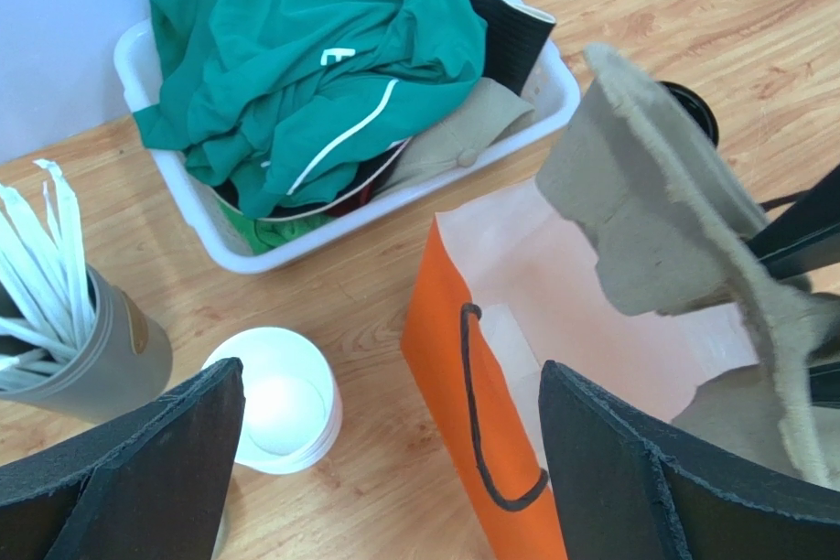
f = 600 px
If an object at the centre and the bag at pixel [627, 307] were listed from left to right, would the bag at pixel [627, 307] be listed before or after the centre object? After
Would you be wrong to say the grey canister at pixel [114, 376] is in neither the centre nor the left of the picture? Yes
